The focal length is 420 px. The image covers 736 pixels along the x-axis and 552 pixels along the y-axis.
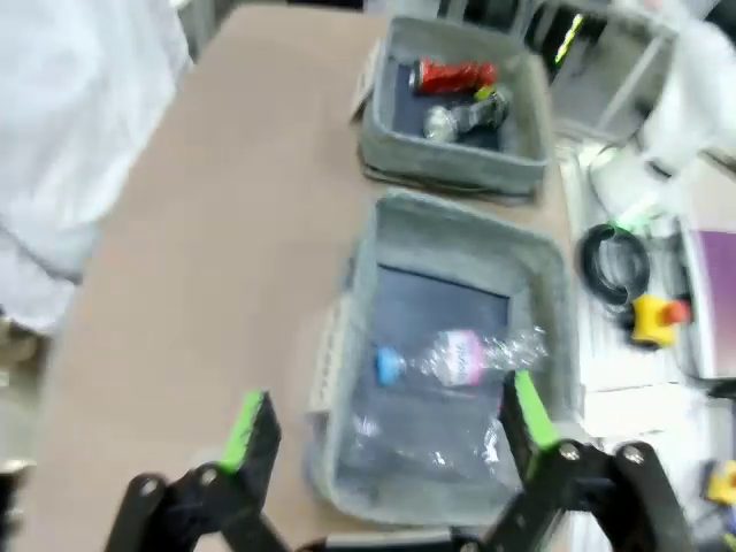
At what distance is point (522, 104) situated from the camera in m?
0.54

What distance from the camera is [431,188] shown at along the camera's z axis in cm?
51.0

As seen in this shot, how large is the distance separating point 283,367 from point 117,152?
376mm

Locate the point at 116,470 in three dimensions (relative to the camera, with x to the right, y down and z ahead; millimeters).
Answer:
(-244, 184, 326)

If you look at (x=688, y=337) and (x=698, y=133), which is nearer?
(x=698, y=133)

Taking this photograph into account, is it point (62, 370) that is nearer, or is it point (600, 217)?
point (62, 370)

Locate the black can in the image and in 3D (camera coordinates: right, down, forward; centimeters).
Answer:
(466, 115), at (13.6, -22.9, 53.4)

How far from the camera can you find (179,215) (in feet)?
1.49

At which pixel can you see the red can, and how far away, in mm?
[454, 77], 561 mm

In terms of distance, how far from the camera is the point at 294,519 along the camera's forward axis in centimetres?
33.8

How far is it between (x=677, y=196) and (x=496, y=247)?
0.61 m

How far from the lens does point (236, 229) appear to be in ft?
1.50

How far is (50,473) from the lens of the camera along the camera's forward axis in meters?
0.31

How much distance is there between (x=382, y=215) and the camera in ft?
1.33

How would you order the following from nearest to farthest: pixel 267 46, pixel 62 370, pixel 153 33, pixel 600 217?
pixel 62 370 → pixel 153 33 → pixel 267 46 → pixel 600 217

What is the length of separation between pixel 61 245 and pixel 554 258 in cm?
60.9

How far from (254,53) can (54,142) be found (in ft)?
1.15

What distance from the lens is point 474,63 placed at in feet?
2.00

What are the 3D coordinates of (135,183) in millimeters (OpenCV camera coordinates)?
(-295, -125, 464)

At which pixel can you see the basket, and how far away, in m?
(449, 165), 0.467 m
